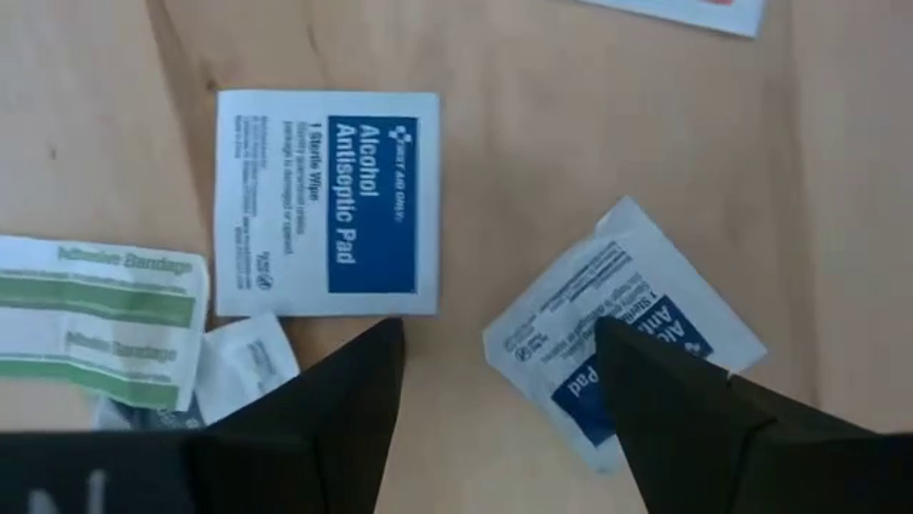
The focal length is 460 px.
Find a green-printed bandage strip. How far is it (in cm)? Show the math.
Position in the image: (99, 309)
Endpoints: (92, 389), (107, 244)
Span in the image = √((107 − 92)² + (389 − 244)²) = 146 px
True span ≈ 3.5 cm
Depth = focal length × true span / span in the image = 460 × 3.5 / 146 = 11.0 cm
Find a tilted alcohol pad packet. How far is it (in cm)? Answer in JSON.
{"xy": [577, 317], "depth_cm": 10.8}
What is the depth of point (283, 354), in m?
0.107
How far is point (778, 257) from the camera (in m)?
0.107
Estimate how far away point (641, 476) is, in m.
0.085
